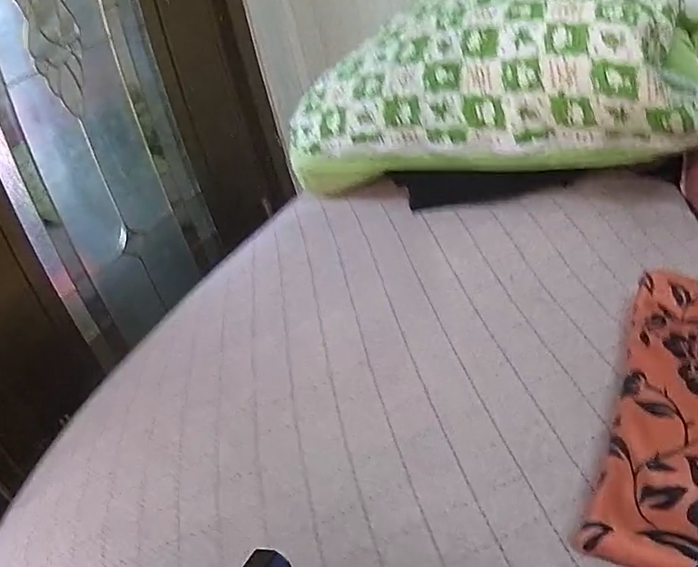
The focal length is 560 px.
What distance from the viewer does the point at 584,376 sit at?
39.7 centimetres

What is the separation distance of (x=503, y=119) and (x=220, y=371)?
39.5cm

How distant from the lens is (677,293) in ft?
1.31

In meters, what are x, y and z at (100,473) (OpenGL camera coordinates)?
(-0.251, -0.165, -0.485)

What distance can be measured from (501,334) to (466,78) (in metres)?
0.32

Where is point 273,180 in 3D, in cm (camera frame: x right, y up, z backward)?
(-18.0, 24.1, -128.0)

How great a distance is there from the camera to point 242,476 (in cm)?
42.4

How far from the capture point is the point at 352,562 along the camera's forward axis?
32.8cm

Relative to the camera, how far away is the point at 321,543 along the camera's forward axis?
348 mm

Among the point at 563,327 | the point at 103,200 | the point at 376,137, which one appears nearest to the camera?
the point at 563,327

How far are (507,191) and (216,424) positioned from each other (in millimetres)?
444

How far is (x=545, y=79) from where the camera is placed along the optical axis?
1.812 feet

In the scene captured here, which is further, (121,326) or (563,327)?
(121,326)

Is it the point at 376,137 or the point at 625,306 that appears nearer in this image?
the point at 625,306

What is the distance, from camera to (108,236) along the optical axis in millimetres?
970

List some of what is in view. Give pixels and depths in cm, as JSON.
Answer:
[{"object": "quilted pink bed", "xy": [356, 417], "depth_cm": 43.8}, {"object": "green checked pillow", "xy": [508, 73], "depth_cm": 57.6}]

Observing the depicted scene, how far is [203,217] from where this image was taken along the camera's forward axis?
44.87 inches

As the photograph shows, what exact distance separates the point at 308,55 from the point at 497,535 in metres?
1.23
